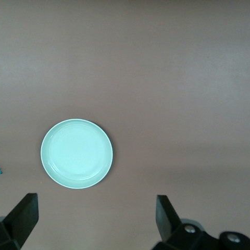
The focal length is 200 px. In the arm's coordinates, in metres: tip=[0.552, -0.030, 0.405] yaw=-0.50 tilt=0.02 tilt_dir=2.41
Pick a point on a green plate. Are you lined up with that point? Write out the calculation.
Green plate: pixel (76, 153)
Going straight down, the gripper lands at: (110, 131)
Gap right in the picture: about -0.096 m
Gap up in the picture: about -0.063 m
Picture right, in the arm's axes = (cos(yaw), sin(yaw)) = (cos(-0.50), sin(-0.50)) = (0.878, -0.479)
Picture up, in the arm's axes = (-sin(yaw), cos(yaw)) = (0.479, 0.878)
Move = gap right * picture right + gap up * picture up = -0.096 * (0.878, -0.479) + (-0.063) * (0.479, 0.878) = (-0.114, -0.009) m
Goal = tip + move = (0.552, -0.030) + (-0.114, -0.009) = (0.438, -0.039) m
Distance to move = sqrt((-0.114)^2 + (-0.009)^2) = 0.114 m
Lined up (within 0.02 m)? 0.114 >= 0.02, so no
